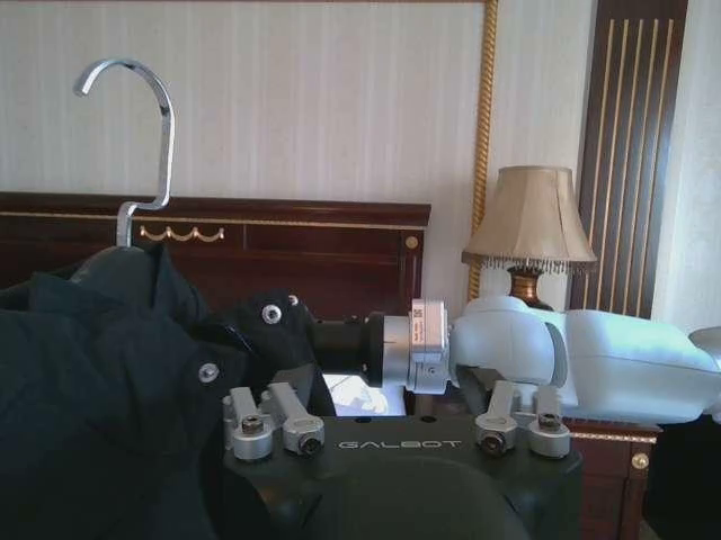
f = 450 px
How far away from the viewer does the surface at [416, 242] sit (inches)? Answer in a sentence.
The distance from the camera to the surface at [416, 242] is 66.9 in.
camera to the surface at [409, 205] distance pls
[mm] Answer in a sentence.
From the viewpoint of this photo, the surface at [409, 205] is 1694 mm away.
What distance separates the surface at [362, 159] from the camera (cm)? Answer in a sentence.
In this image, the depth of the surface at [362, 159] is roughly 174.2 cm.
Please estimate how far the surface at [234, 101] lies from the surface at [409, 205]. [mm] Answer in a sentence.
The distance separating the surface at [234, 101] and the surface at [409, 205] is roughly 809 mm.
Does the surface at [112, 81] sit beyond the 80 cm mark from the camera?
yes
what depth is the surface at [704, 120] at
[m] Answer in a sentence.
From the lens, the surface at [704, 120] is about 1.612 m away.
